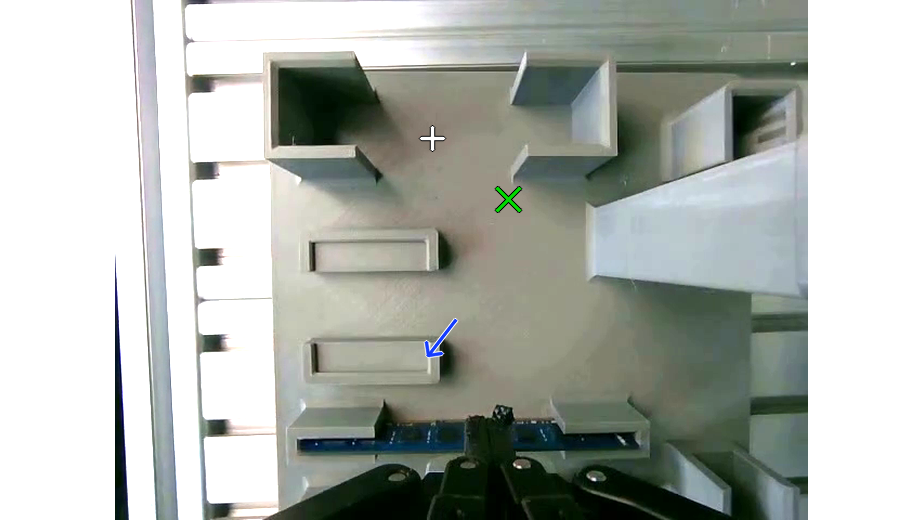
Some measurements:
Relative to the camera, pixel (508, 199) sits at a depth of 18.9 cm.
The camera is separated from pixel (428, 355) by 18.1 cm.
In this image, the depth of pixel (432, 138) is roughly 18.7 cm.
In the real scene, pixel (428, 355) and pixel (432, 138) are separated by 9.4 cm, point to point.
